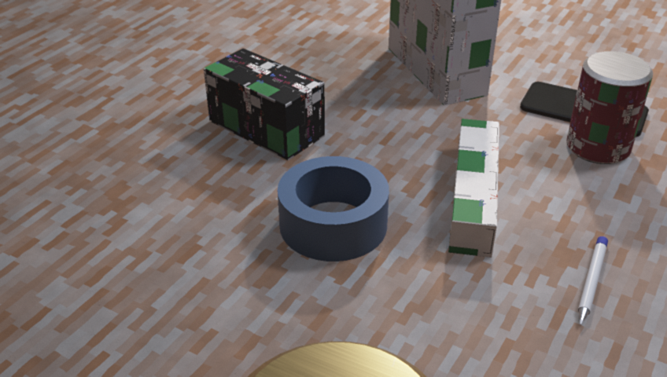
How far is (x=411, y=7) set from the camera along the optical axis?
1.017m

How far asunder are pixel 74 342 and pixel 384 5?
763 millimetres

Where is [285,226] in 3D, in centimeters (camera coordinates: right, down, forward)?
(-4.7, 3.8, 77.3)

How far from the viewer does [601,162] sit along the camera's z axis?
0.890 m

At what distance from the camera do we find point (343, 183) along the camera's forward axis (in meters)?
0.824

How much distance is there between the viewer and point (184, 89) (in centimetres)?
103.0

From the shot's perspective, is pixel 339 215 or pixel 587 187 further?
pixel 587 187

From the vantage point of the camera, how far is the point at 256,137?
0.920m

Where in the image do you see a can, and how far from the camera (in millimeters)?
[609,107], 847 millimeters

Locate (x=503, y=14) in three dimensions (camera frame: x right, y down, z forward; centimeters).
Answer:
(26.3, -27.0, 121.0)

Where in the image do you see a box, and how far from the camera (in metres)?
[475, 189], 0.790 metres

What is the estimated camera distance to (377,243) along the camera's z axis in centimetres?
78.1

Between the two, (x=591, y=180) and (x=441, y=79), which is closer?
(x=591, y=180)

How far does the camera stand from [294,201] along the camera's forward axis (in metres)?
0.766

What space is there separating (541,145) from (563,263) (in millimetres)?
205

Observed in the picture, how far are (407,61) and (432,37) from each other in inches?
3.61

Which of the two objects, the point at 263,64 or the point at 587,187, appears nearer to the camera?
the point at 587,187

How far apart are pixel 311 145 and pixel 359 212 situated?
19.7 centimetres

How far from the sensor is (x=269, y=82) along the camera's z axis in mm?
895
